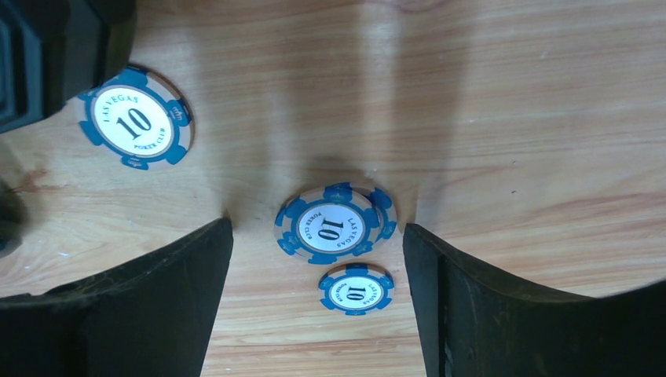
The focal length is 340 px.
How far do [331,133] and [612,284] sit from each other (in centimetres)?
16.9

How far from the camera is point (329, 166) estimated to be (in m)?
0.132

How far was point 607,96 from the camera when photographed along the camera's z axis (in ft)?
0.374

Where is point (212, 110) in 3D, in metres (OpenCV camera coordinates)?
(-0.041, -0.027, 0.118)

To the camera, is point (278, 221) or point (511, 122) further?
point (278, 221)

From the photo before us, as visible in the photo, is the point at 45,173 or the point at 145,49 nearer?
the point at 145,49

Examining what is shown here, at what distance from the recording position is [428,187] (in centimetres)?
13.7

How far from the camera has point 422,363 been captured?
0.730ft

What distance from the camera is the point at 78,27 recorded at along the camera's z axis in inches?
2.53

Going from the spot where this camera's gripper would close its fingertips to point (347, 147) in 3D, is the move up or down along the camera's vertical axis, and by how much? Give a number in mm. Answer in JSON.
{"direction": "up", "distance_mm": 33}

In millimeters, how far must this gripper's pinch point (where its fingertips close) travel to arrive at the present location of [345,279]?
36

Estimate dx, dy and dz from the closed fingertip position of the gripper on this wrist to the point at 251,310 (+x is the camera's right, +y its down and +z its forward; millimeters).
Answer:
(-38, 52, 40)

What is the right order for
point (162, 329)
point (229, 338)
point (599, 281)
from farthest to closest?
1. point (229, 338)
2. point (599, 281)
3. point (162, 329)

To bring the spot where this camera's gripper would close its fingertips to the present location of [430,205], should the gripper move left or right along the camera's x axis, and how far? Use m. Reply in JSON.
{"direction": "right", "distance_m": 0.049}

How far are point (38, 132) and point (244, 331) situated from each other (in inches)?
5.67

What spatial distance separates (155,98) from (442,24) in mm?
95

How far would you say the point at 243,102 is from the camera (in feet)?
0.382

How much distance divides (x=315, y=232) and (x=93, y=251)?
11.1 centimetres

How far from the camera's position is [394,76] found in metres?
0.111

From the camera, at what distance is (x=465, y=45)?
10.5cm

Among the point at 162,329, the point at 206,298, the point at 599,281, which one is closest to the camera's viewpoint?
the point at 162,329

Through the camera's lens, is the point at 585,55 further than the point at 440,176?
No

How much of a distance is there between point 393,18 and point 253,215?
0.310ft

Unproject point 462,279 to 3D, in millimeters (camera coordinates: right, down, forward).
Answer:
(33, 23, 82)

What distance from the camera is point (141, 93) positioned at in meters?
0.112

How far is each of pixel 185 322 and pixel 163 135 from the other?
6.5 centimetres

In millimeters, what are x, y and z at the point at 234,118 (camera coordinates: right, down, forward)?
(-34, -24, 120)
